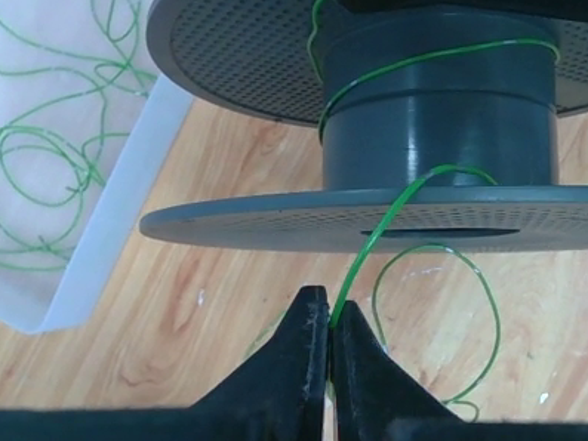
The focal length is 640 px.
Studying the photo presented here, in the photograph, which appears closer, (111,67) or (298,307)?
(298,307)

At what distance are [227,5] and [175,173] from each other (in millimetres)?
244

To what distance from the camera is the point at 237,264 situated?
408 mm

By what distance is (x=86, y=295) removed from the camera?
0.40 meters

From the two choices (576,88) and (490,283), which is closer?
(576,88)

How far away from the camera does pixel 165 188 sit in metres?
0.42

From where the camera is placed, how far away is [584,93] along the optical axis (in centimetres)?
24.7

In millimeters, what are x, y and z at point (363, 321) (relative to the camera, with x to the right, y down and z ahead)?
(14, 19, 122)

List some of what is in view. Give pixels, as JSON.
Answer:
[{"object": "green cable", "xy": [362, 256]}]

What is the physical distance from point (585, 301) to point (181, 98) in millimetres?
277

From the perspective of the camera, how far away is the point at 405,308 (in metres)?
0.39

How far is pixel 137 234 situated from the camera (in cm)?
41.9

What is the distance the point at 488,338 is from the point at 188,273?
0.19 meters

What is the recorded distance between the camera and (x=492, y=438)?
3.3 cm

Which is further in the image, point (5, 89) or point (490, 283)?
point (5, 89)

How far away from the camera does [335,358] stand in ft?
0.35

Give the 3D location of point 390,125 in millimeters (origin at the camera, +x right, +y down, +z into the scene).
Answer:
(29, -28, 189)

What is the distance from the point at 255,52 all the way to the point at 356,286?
0.21m
